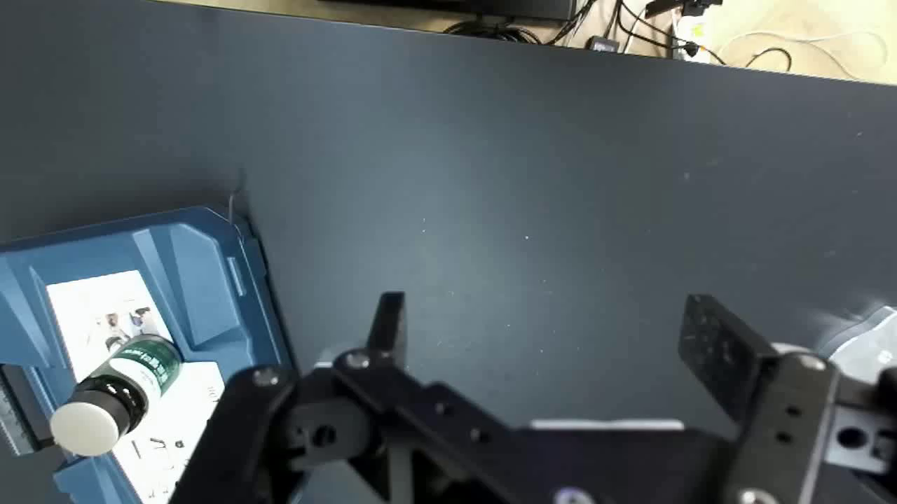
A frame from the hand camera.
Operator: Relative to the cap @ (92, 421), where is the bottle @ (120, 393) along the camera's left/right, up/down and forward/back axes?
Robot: right: 1.0 cm, up: 1.8 cm, forward: 2.1 cm
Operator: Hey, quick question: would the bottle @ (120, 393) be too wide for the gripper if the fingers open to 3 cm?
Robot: yep
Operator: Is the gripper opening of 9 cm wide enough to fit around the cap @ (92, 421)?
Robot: yep
